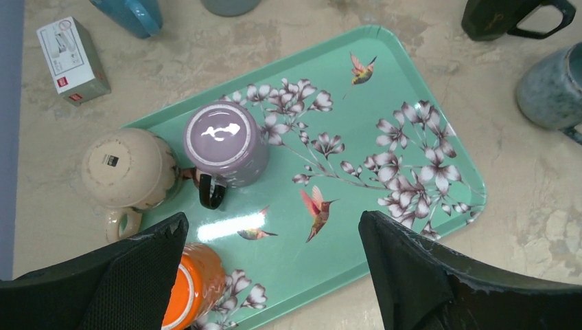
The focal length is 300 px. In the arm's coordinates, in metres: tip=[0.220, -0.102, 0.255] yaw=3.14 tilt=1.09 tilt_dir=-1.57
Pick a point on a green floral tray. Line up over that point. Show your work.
Green floral tray: pixel (368, 152)
Where the gripper would land: (291, 235)
Offset right in the image ≈ 0.105 m
Offset up in the image ≈ 0.108 m
Image right, in the arm's axes = (cos(yaw), sin(yaw)) = (cos(3.14), sin(3.14)) = (-1.000, 0.002)
Image up, in the arm's axes = (-sin(yaw), cos(yaw)) = (-0.002, -1.000)
Move = offset right * image right + offset up * image up = 0.105 * (-1.000, 0.002) + 0.108 * (-0.002, -1.000) = (-0.105, -0.108) m
New position = tip + move = (0.220, -0.102) + (-0.105, -0.108) = (0.115, -0.210) m
Distance to move = sqrt((-0.105)^2 + (-0.108)^2) = 0.151 m
Lined up to begin with (within 0.02 m)? 0.151 >= 0.02, so no
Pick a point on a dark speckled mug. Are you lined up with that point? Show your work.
Dark speckled mug: pixel (550, 84)
Where the gripper would land: (291, 235)
Offset right in the image ≈ 0.311 m
Offset up in the image ≈ 0.171 m
Image right, in the arm's axes = (cos(yaw), sin(yaw)) = (cos(3.14), sin(3.14)) = (-1.000, 0.002)
Image up, in the arm's axes = (-sin(yaw), cos(yaw)) = (-0.002, -1.000)
Move = offset right * image right + offset up * image up = 0.311 * (-1.000, 0.002) + 0.171 * (-0.002, -1.000) = (-0.311, -0.170) m
New position = tip + move = (0.220, -0.102) + (-0.311, -0.170) = (-0.091, -0.272) m
Distance to move = sqrt((-0.311)^2 + (-0.170)^2) = 0.354 m
Lined up (within 0.02 m)? 0.354 >= 0.02, so no
